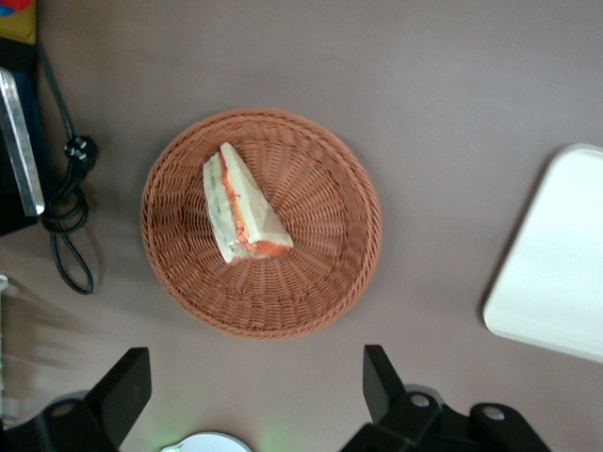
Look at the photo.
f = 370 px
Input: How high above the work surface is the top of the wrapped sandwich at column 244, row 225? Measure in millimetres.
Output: 123 mm
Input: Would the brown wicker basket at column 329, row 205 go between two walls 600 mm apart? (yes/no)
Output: yes
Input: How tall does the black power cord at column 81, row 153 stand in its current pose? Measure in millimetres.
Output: 29 mm
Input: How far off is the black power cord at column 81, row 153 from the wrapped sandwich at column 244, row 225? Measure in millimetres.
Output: 244 mm
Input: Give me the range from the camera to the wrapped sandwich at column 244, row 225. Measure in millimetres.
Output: 376 mm
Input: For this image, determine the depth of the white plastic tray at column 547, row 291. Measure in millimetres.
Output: 493 mm
